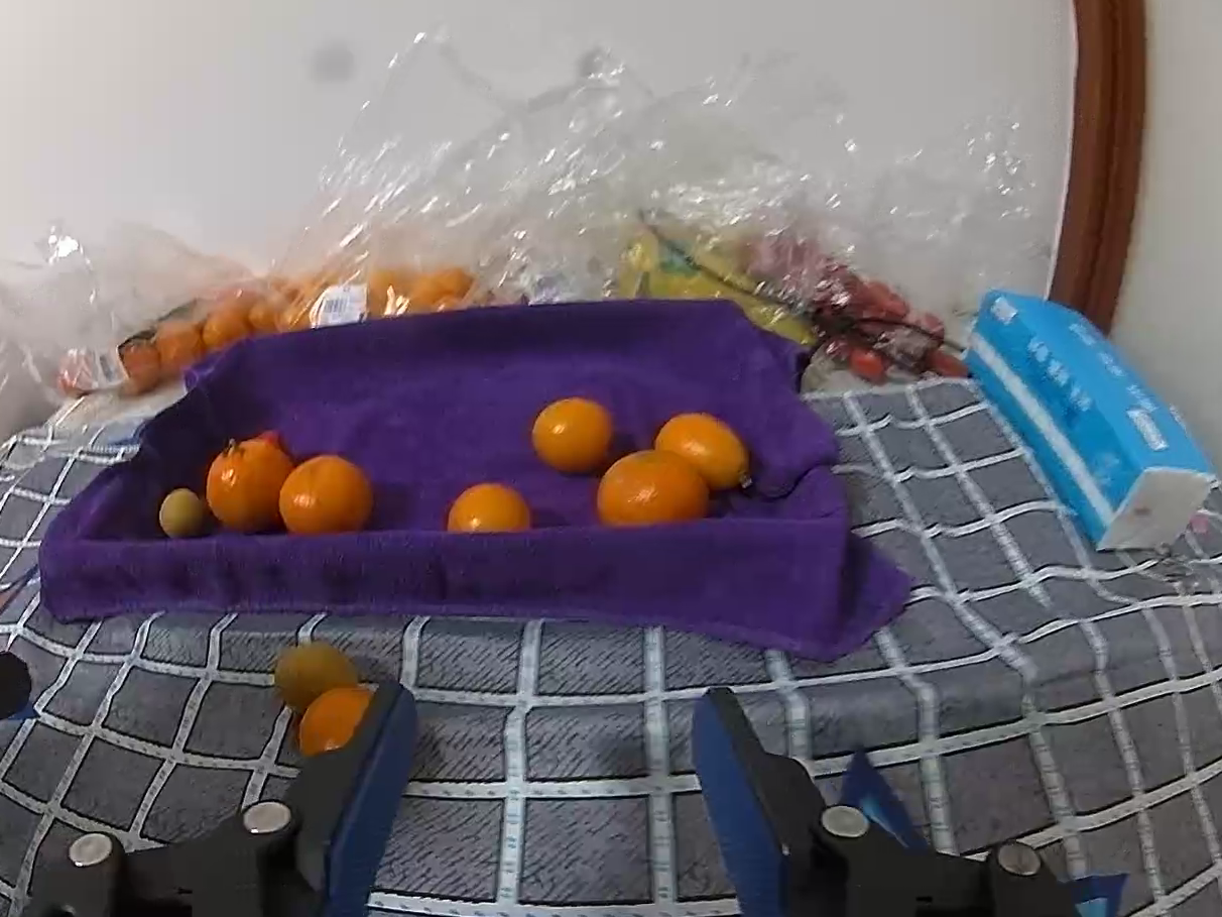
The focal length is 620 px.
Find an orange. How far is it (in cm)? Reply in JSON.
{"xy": [643, 485], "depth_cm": 22.8}
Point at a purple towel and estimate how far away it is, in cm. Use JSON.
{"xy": [431, 403], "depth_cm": 34.1}
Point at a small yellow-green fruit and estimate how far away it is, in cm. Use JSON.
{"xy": [314, 667], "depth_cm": 19.2}
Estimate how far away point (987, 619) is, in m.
0.195
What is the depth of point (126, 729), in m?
0.192
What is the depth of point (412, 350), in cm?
36.6
